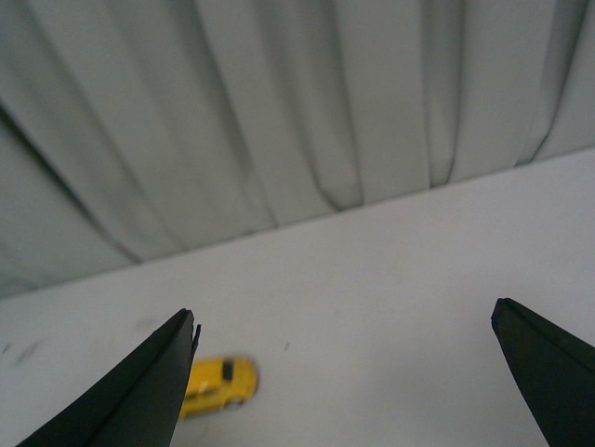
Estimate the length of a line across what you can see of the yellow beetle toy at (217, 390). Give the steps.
Actual size ~ 4.8 cm
Endpoints: (208, 358), (222, 408)
Size in pixels = sqrt((222 - 208)**2 + (408 - 358)**2) = 52 px
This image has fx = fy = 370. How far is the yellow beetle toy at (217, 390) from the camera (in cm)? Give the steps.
Depth = focal length * actual size / size in pixels = 370 * 4.8 / 52 = 34.2 cm
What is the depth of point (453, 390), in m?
0.322
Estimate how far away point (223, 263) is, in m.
0.525
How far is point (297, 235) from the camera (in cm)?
52.8
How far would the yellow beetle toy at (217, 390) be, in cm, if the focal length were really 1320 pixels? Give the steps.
Depth = focal length * actual size / size in pixels = 1320 * 4.8 / 52 = 121.8 cm
